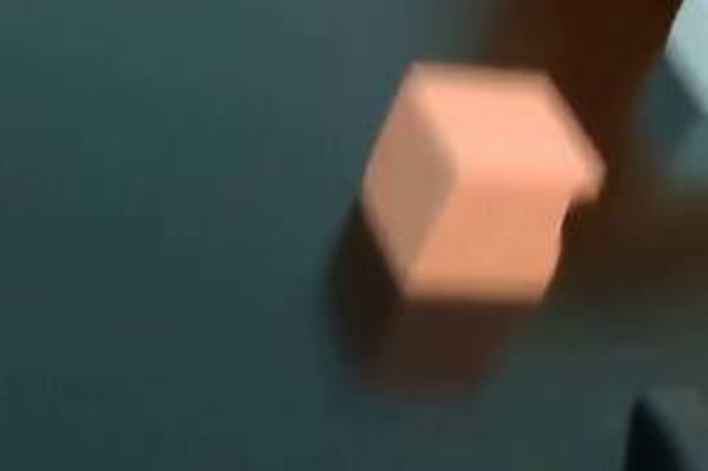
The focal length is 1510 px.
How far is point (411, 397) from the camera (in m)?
0.323
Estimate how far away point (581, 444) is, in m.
0.324
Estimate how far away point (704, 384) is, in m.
0.351
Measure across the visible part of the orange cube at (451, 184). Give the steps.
Actual size ≈ 5.8 cm
Edge pixels: (361, 184), (599, 184)
Apparent size = 599 - 361 = 238 px
